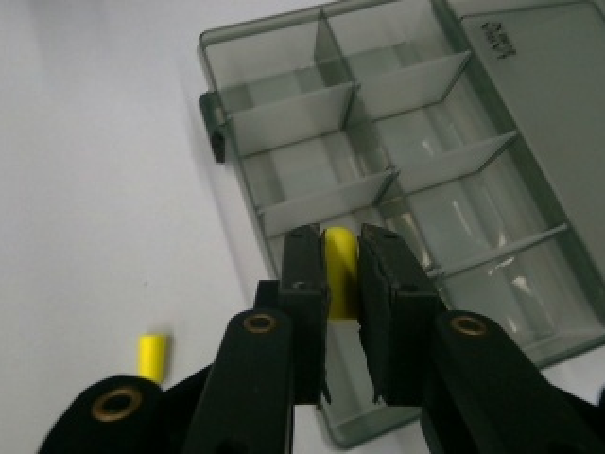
Of the small yellow cylinder at x=343, y=279 and the spot at pixel x=97, y=108, which one is farther from the camera?
the spot at pixel x=97, y=108
Depth to the spot at pixel x=46, y=80, please. Give it in m.
0.240 m
The spot at pixel x=42, y=67 is further than the spot at pixel x=301, y=367 by how much, in m?
0.170 m
camera distance: the spot at pixel x=592, y=384 less than the spot at pixel x=316, y=313? Write 1 for yes and 0 for no.
0
Please give distance of the small yellow cylinder at x=343, y=279 from the spot at pixel x=42, y=67. Give it in m.
0.248 m
From this vantage point, how far off is the spot at pixel x=309, y=337, in m?
0.072 m
